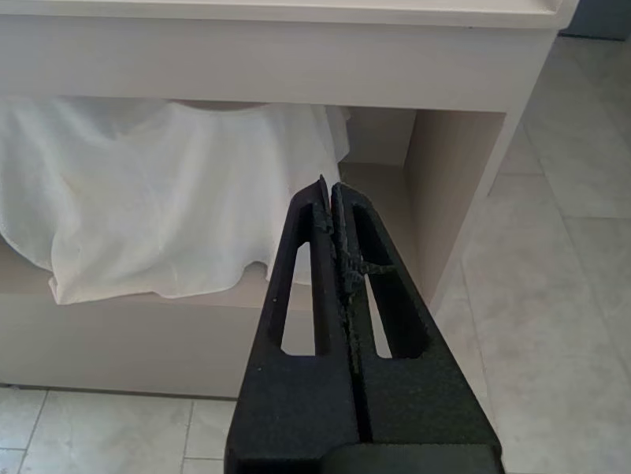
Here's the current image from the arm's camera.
Taking depth into account, what's the distance between point (90, 7) and point (468, 199)? Measure in centimetres. Answer in JSON.
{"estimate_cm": 45.2}

camera to point (562, 4) distance pls
Measure in centimetres. Answer in JSON.
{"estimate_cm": 41.6}

Is point (539, 282) less than 300 centimetres away from where the picture was taken? Answer in JSON.
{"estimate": true}

For point (581, 244) and point (120, 218), which is farther from the camera? Answer in JSON.
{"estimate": "point (581, 244)"}

In terms of depth, which comes first from the camera: point (90, 7) or point (468, 199)? Answer in JSON.
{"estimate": "point (90, 7)"}

